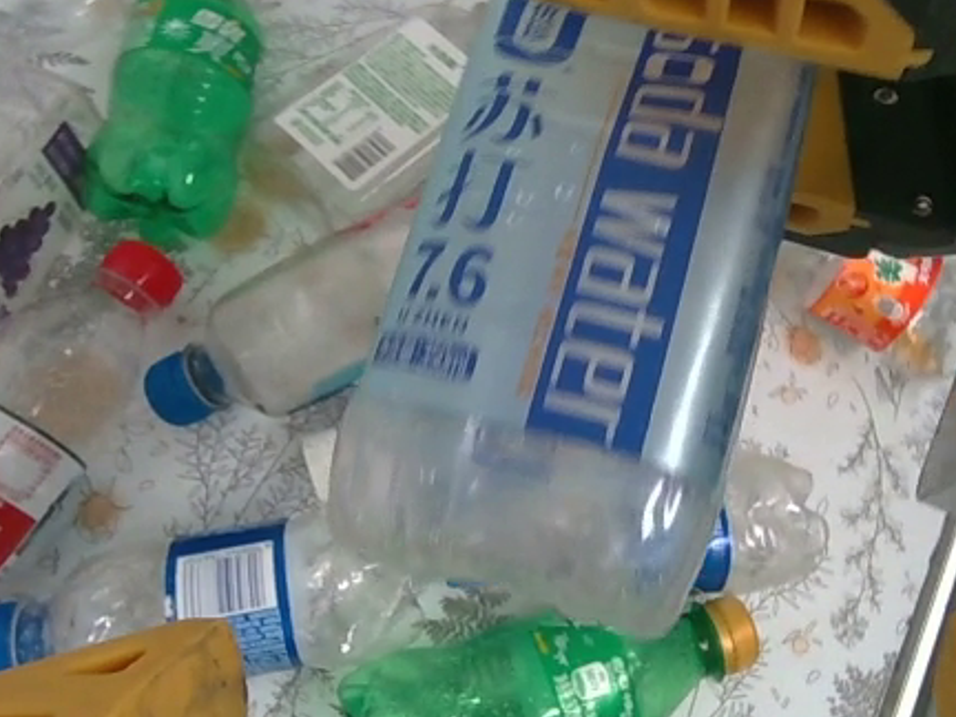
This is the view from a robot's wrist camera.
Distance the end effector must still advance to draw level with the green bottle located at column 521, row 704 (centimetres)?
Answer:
15.5
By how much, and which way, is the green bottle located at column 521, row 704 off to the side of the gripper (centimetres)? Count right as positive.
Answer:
-2.2
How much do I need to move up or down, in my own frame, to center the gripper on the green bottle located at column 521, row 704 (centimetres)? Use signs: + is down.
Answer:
+18.2
